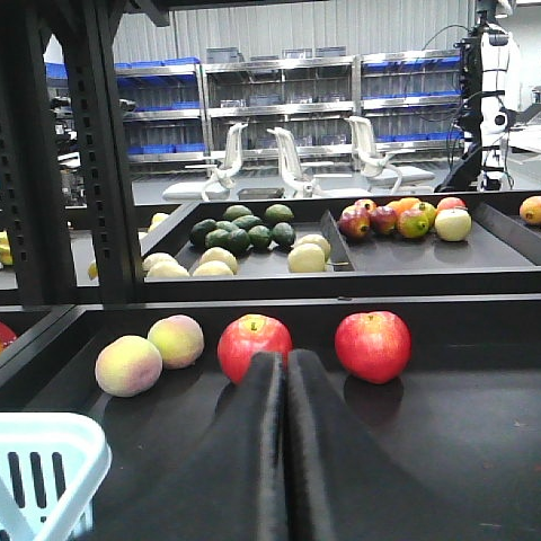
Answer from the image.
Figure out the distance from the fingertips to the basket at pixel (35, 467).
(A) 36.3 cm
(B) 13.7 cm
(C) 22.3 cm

A

